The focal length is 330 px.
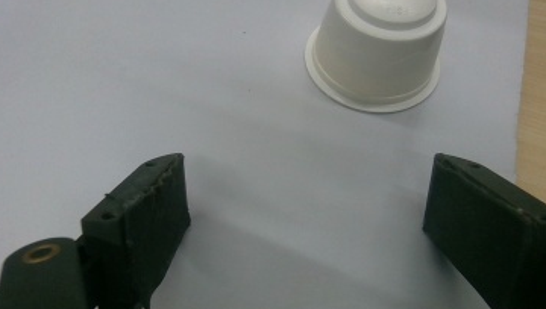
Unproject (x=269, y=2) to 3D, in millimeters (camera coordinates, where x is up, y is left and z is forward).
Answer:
(71, 2, 151)

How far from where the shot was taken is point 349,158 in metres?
0.115

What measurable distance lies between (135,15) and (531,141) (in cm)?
17.9

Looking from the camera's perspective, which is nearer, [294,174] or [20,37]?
[294,174]

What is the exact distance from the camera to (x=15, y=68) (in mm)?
134

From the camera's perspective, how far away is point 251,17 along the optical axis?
14.7cm

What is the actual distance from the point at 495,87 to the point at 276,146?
9.1cm

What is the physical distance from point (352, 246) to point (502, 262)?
43 millimetres

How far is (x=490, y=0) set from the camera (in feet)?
0.498

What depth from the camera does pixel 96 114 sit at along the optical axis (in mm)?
124

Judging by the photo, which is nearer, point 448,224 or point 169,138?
point 448,224

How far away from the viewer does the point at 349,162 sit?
114mm

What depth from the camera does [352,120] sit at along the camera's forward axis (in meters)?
0.122

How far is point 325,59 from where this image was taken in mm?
117

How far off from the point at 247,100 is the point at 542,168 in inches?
4.71

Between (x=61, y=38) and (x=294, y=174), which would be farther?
(x=61, y=38)

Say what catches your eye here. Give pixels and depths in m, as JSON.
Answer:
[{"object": "white capsule", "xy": [376, 37], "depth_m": 0.099}]

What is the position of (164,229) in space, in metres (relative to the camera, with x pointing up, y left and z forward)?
(-0.017, 0.025, 0.076)
